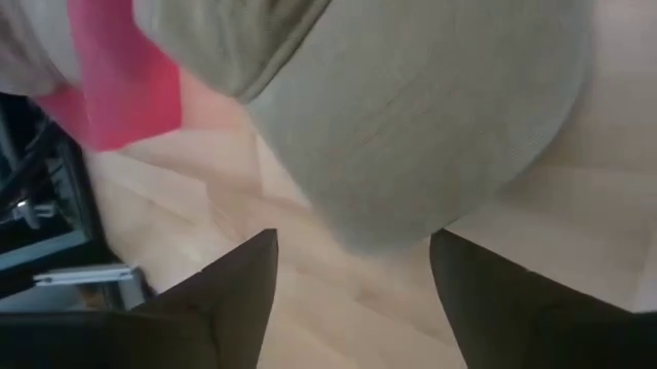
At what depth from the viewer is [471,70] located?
0.322 feet

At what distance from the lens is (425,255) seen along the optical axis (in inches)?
6.28

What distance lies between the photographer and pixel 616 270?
111 millimetres

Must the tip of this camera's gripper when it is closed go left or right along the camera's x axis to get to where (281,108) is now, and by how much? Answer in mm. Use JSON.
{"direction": "left", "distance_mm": 28}

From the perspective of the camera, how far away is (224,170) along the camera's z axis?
25.9cm

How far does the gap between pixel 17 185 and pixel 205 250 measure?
41.4 centimetres

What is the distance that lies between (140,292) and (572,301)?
567 mm

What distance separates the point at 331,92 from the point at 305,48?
0.057 ft

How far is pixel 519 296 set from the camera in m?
0.065

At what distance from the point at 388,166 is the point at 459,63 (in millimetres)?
39

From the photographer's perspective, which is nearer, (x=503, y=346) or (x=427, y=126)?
(x=503, y=346)

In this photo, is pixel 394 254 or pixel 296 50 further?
pixel 394 254

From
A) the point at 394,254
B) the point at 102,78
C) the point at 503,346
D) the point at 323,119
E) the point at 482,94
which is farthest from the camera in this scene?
the point at 102,78

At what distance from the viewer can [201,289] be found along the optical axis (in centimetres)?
6.5

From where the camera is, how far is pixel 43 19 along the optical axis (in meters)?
0.238

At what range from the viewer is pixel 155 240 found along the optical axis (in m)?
0.412

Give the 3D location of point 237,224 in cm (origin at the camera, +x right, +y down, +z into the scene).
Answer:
(-7.1, 3.1, 26.7)

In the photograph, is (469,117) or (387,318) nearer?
(469,117)

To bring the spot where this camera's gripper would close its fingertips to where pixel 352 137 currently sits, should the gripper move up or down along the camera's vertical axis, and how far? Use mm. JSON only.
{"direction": "up", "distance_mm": 36}

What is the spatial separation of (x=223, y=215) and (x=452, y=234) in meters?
0.218

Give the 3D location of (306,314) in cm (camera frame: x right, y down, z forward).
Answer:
(-1.4, 9.0, 23.6)

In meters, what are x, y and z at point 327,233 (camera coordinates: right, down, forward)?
(0.001, 0.028, 0.200)

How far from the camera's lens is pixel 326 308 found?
220 millimetres

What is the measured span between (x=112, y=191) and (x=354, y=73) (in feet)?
1.635

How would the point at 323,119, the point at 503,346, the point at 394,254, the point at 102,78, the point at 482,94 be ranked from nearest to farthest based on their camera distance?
the point at 503,346, the point at 482,94, the point at 323,119, the point at 394,254, the point at 102,78

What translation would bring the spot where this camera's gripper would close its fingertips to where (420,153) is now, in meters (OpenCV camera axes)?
(0.020, -0.030, 0.001)

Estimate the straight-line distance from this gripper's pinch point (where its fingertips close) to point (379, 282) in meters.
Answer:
0.084
